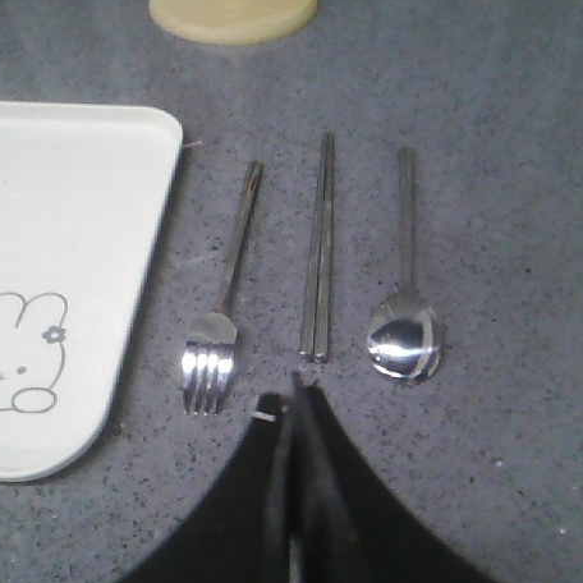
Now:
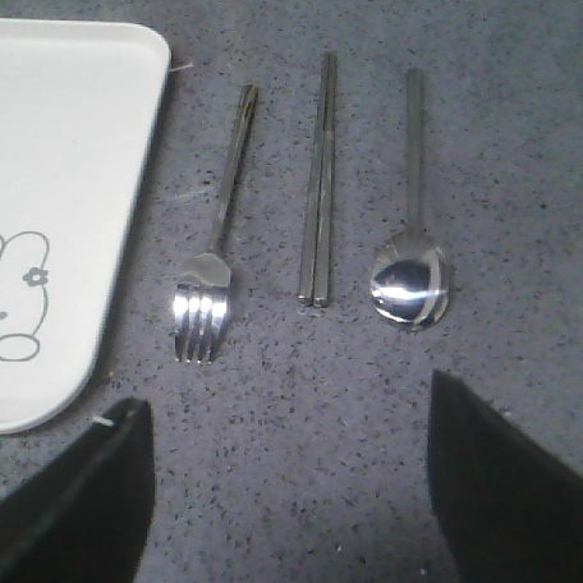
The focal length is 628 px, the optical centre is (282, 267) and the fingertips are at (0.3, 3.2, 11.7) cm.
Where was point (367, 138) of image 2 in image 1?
[363, 208]
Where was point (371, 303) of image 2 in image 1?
[368, 359]
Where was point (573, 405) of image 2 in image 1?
[561, 456]
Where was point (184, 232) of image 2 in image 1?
[193, 293]
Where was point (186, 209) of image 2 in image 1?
[195, 272]
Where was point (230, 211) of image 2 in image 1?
[236, 274]
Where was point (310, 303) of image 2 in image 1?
[310, 359]
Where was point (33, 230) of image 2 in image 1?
[53, 292]
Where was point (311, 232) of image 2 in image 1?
[311, 293]
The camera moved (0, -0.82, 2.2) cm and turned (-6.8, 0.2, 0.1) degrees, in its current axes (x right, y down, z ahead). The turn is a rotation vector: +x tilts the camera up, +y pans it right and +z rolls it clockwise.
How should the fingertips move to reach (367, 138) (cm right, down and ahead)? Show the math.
Match in image 1: (363, 208)
Lens distortion: small
With the camera's turn undone = (363, 208) rotated by (6.8, -0.2, -0.1) degrees = (362, 131)
Disparity in y = 131 - 138 = -7 px, too small to triangulate
Estimated depth ≈ 35.5 cm
Right of the camera = (x - centre x) × depth / focal length = (367 - 282) × 35.5 / 628 = 4.8 cm
Down from the camera = (y - centre y) × depth / focal length = (138 - 267) × 35.5 / 628 = -7.3 cm
From the fingertips = (right, down, depth) - fingertips = (4.8, -7.3, 35.5) - (0.3, 3.2, 11.7) = (4.5, -10.5, 23.8) cm
Would the fingertips close on that exact spot? no
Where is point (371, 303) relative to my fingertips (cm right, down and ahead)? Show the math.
Match in image 1: (368, 359)
Lens distortion: small
With the camera's turn undone = (368, 359) rotated by (6.8, -0.2, -0.1) degrees = (365, 284)
Disparity in y = 284 - 303 = -19 px
Pixels from centre = 284 - 267 = 17 px
Depth = (focal length × move down - pixels from centre × move ahead) / disparity = (628 × (-0.82) - 17 × 2.2) / (-19) = (-514.96 - 37.4) / (-19) = -552.36 / (-19) = 29.1 cm
Right of the camera = (x - centre x) × depth / focal length = (371 - 282) × 29.1 / 628 = 4.1 cm
Down from the camera = (y - centre y) × depth / focal length = (303 - 267) × 29.1 / 628 = 1.7 cm
From the fingertips = (right, down, depth) - fingertips = (4.1, 1.7, 29.1) - (0.3, 3.2, 11.7) = (3.8, -1.5, 17.4) cm
Would the fingertips close on that exact spot? no
